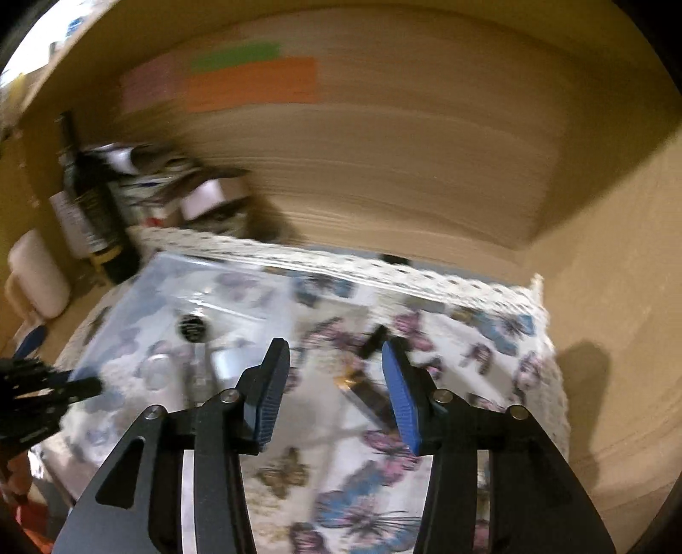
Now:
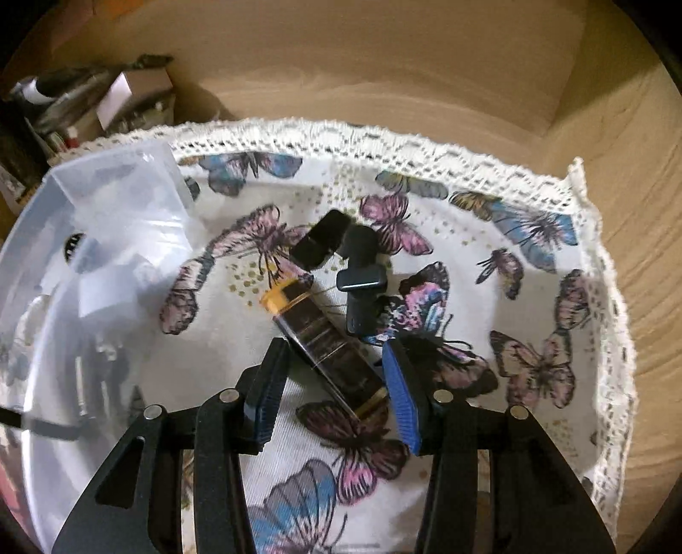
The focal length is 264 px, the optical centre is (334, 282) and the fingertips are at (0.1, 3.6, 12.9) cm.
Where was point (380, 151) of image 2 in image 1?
[405, 281]
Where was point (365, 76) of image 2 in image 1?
[395, 215]
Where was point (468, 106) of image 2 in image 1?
[466, 236]
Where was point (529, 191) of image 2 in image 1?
[504, 301]
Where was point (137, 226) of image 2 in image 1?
[238, 316]
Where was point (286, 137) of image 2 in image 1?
[344, 266]
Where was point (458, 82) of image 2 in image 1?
[460, 220]
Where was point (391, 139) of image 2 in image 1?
[412, 273]
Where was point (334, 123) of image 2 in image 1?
[376, 260]
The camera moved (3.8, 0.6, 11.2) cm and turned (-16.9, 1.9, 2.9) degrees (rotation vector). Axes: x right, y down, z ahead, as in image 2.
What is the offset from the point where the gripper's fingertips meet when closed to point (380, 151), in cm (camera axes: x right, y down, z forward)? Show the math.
Match in image 1: (405, 281)
Lens distortion: too large to triangulate
Estimated depth: about 18.2 cm
Right of the camera: about 3.5 cm
Down from the camera: about -10.1 cm
From the fingertips = (right, down, depth) - fingertips = (3.5, -10.1, 18.2) - (0.1, 3.6, 12.9) = (3.4, -13.7, 5.3) cm
If I closed now, would that point be between the fingertips? no
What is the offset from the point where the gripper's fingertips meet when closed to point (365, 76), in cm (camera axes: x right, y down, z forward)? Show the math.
Match in image 1: (395, 215)
Lens distortion: too large to triangulate
Estimated depth: about 19.5 cm
Right of the camera: about 3.0 cm
Down from the camera: about -19.8 cm
From the fingertips = (right, down, depth) - fingertips = (3.0, -19.8, 19.5) - (0.1, 3.6, 12.9) = (2.9, -23.4, 6.6) cm
If I closed now, would that point be between the fingertips? no
